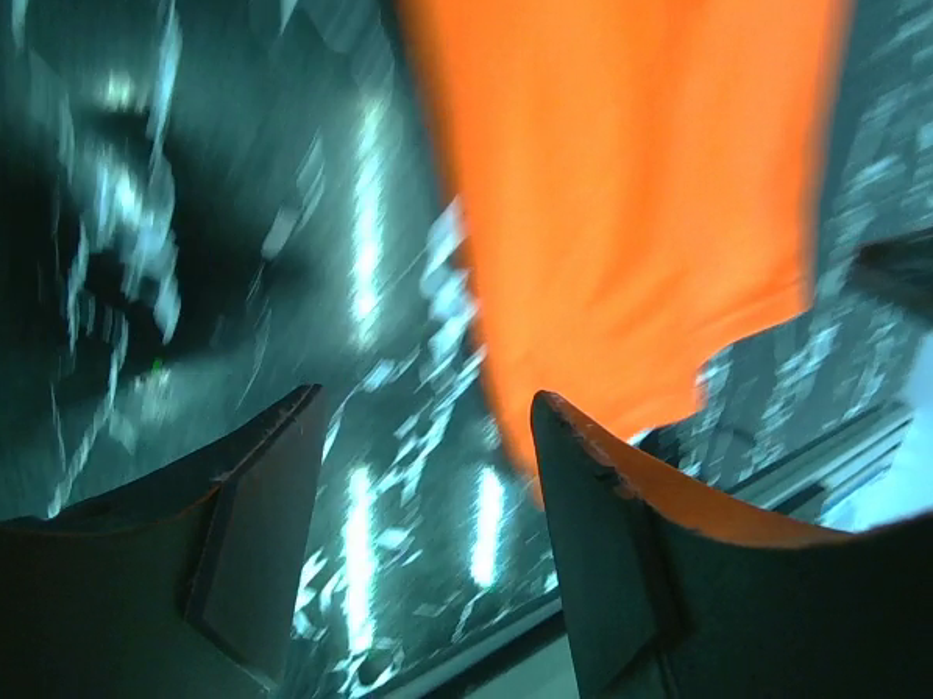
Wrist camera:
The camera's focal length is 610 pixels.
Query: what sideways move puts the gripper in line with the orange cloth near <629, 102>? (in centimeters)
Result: right 6.7
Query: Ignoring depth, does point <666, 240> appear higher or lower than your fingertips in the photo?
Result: higher
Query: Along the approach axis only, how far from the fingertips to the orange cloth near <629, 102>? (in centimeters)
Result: 11.2
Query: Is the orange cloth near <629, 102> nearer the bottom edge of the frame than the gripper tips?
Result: no
